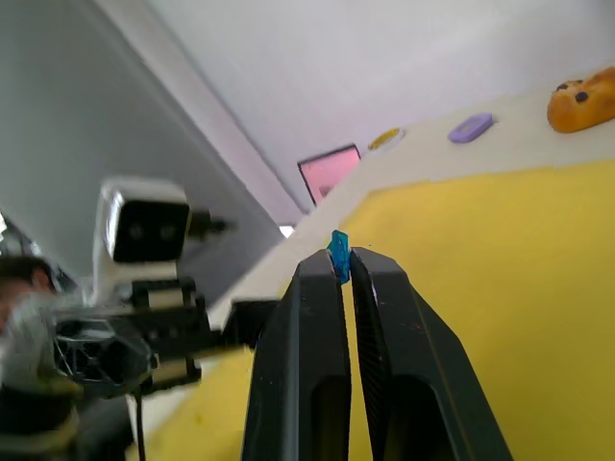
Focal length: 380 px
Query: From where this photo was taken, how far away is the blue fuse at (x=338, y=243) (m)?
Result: 0.107
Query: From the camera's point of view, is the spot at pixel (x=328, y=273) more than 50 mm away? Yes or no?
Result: Yes
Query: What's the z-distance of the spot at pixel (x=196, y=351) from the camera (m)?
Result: 0.198
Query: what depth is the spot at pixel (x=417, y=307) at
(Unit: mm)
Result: 71
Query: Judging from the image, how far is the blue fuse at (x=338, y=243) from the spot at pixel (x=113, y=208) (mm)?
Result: 136
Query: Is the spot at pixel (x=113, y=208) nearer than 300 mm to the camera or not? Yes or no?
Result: Yes
